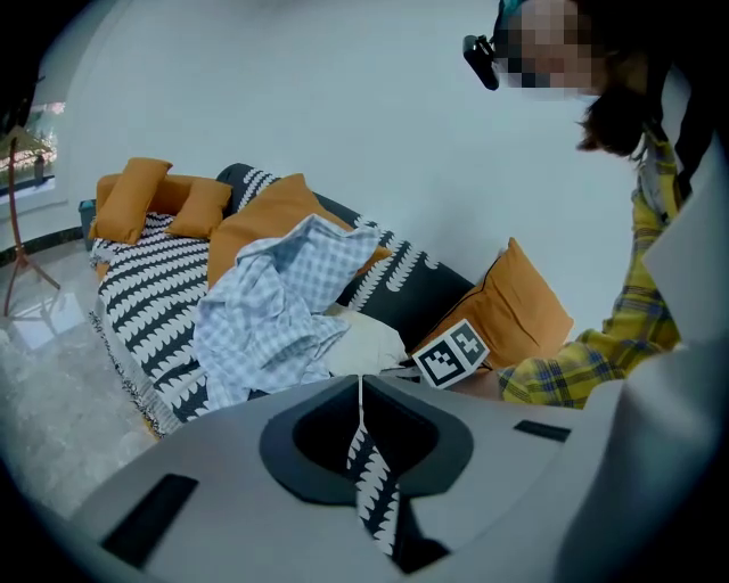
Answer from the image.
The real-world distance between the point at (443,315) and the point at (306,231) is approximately 463 millimeters.
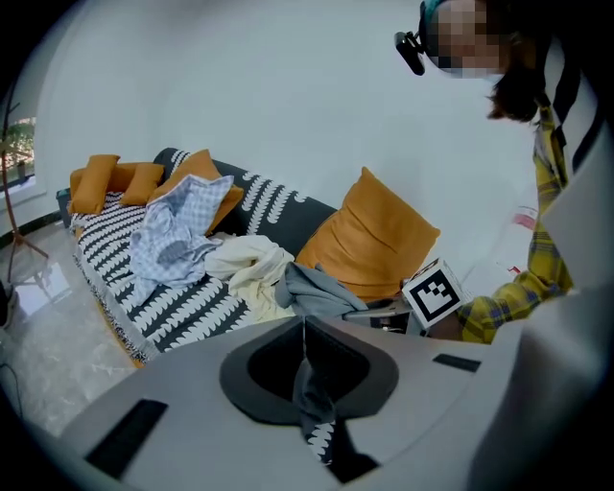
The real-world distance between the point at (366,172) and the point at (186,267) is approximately 647 millimeters.
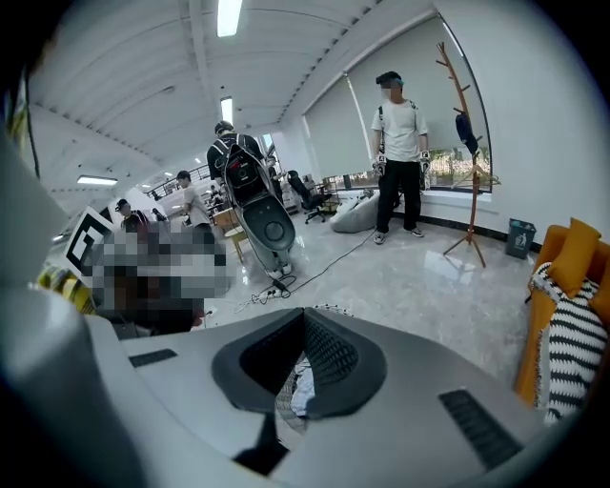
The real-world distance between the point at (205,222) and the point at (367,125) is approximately 2850 millimeters.
